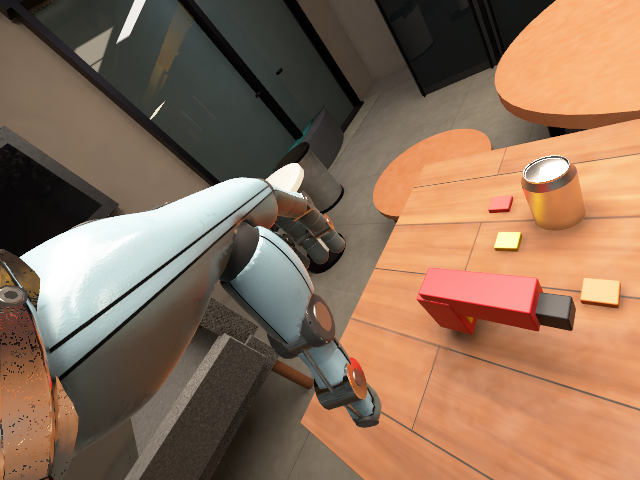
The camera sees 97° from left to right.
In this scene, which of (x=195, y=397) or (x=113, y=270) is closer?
(x=113, y=270)

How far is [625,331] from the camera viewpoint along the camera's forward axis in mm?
332

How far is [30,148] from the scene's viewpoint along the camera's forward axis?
6.516 feet

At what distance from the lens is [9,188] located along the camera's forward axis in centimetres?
192.4

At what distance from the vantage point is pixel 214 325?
1.24 meters

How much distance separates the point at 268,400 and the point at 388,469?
1.55m

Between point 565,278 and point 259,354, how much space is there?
1.20 m

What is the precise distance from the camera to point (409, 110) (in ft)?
9.89

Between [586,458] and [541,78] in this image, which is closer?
[586,458]

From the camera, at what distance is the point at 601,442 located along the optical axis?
29.2 centimetres

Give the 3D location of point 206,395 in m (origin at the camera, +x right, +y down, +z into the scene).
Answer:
(-0.466, 0.638, 1.156)

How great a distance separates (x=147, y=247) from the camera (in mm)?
66

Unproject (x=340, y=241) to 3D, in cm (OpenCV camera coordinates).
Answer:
(1.8, 0.1, 24.2)

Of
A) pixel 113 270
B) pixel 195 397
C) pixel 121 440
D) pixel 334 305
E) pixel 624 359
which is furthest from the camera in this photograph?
pixel 121 440

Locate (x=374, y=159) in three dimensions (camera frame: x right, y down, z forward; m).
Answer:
(0.547, -0.808, 2.825)

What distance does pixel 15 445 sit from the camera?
0.04m

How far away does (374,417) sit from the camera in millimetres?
135

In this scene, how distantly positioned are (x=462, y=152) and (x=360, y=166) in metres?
1.49

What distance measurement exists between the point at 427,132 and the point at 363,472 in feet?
8.58

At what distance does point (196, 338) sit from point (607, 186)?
184.0cm

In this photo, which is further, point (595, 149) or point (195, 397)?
point (195, 397)

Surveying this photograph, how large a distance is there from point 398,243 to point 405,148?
217.2cm

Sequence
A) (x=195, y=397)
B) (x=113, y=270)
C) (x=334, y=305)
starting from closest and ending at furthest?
(x=113, y=270), (x=195, y=397), (x=334, y=305)
